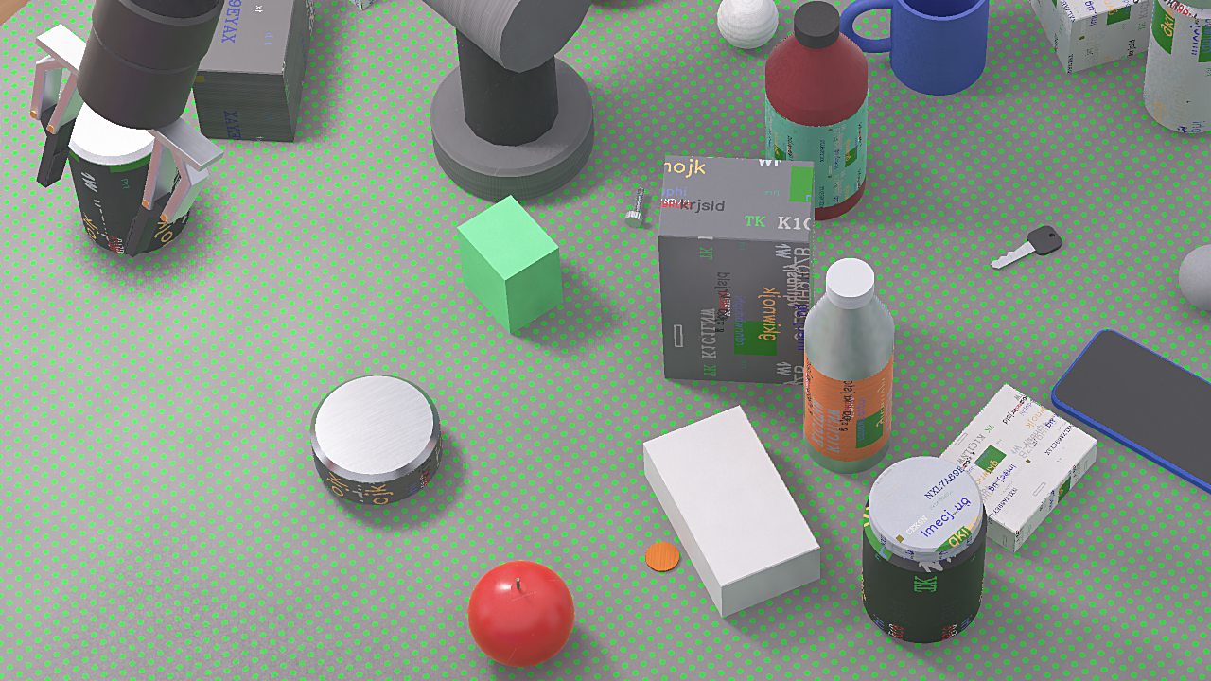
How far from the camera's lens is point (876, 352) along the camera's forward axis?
261.9 cm

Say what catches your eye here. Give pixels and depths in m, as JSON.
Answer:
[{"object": "jar", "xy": [923, 550], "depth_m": 2.556}, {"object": "coin", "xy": [662, 556], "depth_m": 2.688}]

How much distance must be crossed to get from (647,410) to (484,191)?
0.682 feet

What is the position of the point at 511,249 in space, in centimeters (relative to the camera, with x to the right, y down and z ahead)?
(-6.2, -6.0, 275.9)

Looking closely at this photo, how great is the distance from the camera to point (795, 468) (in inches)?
107.31

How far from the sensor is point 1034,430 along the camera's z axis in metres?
2.705

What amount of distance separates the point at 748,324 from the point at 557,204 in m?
0.210

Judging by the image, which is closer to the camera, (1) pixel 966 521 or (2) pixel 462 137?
(1) pixel 966 521

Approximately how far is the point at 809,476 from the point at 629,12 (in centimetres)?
41.0

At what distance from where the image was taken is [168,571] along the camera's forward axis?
269.8 centimetres

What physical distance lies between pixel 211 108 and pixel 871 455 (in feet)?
1.730

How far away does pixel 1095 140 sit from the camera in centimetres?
287.0

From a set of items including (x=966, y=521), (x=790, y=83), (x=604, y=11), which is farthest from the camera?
(x=604, y=11)

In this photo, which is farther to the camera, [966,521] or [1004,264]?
[1004,264]

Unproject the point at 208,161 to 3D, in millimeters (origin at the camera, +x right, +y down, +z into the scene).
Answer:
(-237, -107, 2486)

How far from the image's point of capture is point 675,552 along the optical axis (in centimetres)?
269.0

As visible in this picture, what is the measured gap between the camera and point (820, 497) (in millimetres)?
2712

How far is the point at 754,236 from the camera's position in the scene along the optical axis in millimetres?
2634
